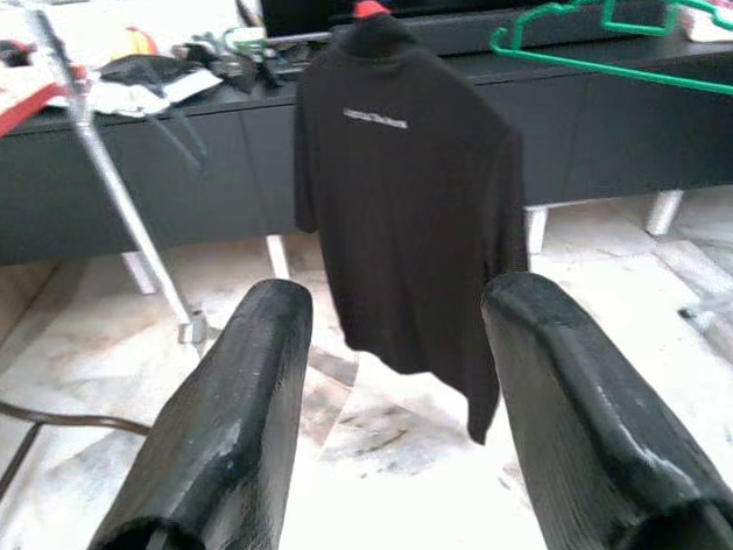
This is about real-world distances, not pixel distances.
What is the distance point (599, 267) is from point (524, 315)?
132.5 cm

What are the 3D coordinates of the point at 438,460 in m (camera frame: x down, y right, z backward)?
(0.351, 0.136, -0.889)

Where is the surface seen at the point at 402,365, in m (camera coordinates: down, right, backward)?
(0.160, 0.064, -0.838)

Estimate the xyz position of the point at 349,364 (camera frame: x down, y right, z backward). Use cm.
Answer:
(20.4, -4.0, -108.3)

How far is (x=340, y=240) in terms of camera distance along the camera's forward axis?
0.759 metres

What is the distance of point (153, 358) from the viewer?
1129mm

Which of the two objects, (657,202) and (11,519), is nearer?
(11,519)

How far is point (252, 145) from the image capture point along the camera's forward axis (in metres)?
0.964

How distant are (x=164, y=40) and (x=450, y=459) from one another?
46.39 inches

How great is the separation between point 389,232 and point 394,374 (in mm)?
474

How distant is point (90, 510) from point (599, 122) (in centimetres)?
126.9

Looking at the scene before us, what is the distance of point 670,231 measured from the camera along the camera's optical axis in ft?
4.450

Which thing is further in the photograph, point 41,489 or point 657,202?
point 657,202

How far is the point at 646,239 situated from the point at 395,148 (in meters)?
1.086

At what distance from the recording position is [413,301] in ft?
2.365

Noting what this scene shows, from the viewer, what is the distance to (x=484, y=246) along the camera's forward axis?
0.529 metres

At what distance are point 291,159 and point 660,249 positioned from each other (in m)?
1.036

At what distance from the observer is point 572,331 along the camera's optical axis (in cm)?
7.2

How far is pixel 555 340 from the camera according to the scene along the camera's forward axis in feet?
0.233

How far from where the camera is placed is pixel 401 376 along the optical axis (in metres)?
1.044
